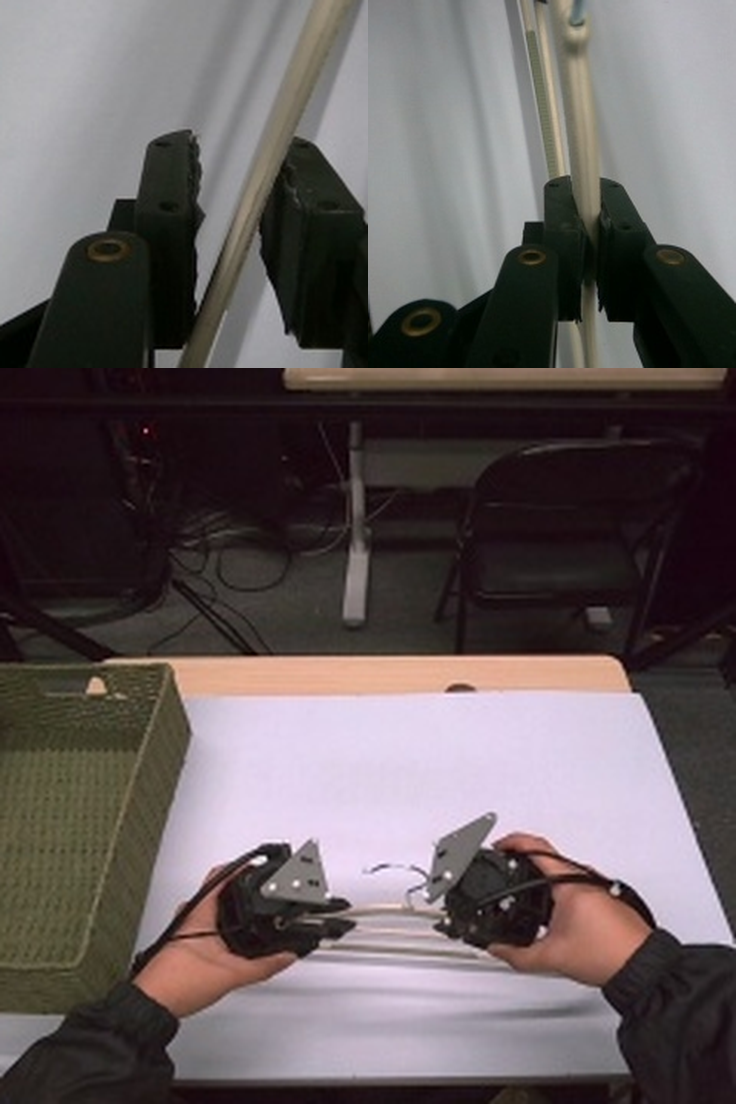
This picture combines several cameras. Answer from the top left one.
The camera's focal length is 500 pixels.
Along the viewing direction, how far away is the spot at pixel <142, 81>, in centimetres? It's roughly 20.7 centimetres from the lens.
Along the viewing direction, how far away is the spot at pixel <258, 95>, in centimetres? It's roughly 19.9 centimetres from the lens.
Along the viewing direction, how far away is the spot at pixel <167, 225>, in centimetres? It's roughly 8.5 centimetres from the lens.
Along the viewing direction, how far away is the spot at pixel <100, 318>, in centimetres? It's roughly 6.4 centimetres from the lens.
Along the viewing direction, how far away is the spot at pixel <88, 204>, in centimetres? It's roughly 18.9 centimetres from the lens.
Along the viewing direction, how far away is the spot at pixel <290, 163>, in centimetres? It's roughly 9.9 centimetres from the lens.
